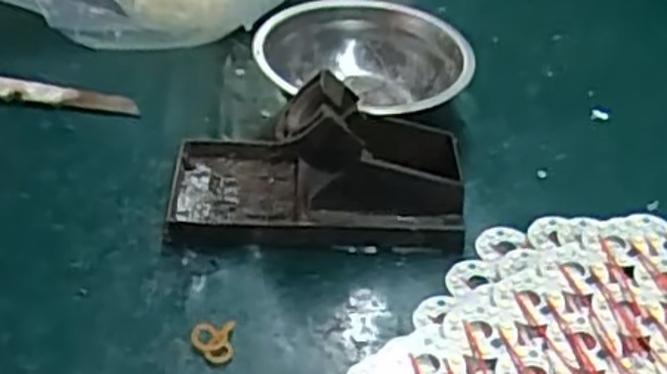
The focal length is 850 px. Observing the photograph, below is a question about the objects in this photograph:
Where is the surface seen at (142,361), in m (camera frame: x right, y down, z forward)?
(-0.081, 0.074, 0.363)

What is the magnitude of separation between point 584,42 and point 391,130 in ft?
0.723

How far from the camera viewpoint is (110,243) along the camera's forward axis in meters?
0.416

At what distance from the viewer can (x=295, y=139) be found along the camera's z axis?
0.409m

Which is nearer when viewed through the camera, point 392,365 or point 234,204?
point 392,365

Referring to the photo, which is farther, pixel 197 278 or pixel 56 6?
pixel 56 6

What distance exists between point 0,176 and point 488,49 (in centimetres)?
32.5

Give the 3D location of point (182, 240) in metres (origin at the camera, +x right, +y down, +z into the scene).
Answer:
(-0.073, 0.026, 0.417)

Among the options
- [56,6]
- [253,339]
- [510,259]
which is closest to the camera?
[253,339]

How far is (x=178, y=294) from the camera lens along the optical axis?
1.305ft

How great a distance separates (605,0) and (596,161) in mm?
182

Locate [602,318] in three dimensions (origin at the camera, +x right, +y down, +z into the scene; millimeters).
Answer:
(117, 57, 368)

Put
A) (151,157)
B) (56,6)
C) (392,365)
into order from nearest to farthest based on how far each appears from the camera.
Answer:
(392,365) → (151,157) → (56,6)

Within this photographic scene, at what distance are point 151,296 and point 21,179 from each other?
11.2 cm

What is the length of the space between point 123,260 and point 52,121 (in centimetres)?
12.5

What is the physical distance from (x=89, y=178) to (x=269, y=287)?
0.121 meters

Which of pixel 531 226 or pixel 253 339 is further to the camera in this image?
pixel 531 226

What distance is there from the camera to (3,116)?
0.499 meters

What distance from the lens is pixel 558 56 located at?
1.949 feet

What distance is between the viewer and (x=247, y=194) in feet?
1.455

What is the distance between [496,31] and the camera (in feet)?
2.009

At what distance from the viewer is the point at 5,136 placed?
481 mm

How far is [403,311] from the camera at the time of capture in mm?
396
